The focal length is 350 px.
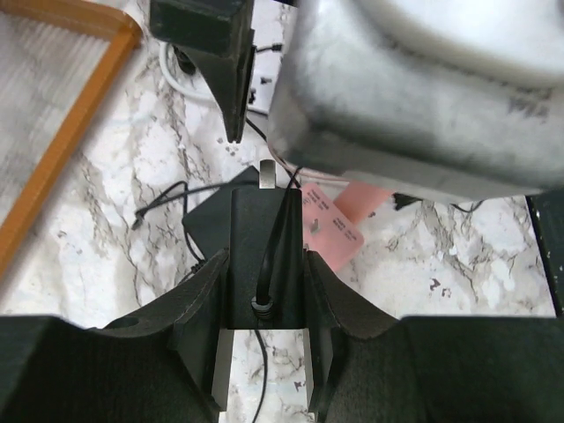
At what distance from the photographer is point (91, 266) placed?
0.982 feet

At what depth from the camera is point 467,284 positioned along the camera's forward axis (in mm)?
285

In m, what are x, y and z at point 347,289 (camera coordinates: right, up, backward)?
(0.018, -0.021, -0.097)

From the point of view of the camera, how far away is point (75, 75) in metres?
0.359

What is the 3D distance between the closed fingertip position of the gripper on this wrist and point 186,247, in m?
0.172

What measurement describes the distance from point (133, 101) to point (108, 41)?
0.084 m

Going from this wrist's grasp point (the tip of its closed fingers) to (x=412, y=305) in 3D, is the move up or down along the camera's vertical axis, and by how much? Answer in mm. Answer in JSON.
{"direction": "down", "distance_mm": 55}

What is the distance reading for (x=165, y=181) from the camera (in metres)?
0.321

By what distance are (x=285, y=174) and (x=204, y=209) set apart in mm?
89

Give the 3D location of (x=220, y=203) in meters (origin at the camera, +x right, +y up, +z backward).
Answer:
(-0.049, 0.010, -0.265)

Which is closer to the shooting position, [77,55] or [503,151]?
[503,151]

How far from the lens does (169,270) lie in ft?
0.972

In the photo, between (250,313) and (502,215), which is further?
(502,215)

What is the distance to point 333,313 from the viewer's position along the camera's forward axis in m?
0.080

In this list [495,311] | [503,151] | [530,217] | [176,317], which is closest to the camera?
[503,151]

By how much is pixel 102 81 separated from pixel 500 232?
0.389 m

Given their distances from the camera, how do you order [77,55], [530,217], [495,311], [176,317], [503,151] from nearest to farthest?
[503,151] → [176,317] → [495,311] → [530,217] → [77,55]

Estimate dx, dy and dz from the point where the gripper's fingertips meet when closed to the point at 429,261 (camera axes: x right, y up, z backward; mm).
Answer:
(129, -20, -142)

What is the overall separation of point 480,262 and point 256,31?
12.51 inches

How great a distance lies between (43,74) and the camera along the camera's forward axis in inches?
14.15

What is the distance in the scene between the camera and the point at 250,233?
0.120 m

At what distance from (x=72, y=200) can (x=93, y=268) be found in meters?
0.070

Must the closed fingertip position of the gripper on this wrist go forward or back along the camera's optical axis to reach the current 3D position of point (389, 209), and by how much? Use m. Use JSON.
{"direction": "forward", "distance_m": 0.157}

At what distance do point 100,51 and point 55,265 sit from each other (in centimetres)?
23.0

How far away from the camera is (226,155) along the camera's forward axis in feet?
1.072

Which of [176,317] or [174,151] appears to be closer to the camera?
[176,317]

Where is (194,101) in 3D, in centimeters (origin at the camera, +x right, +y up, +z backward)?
(-9.1, 11.4, -34.6)
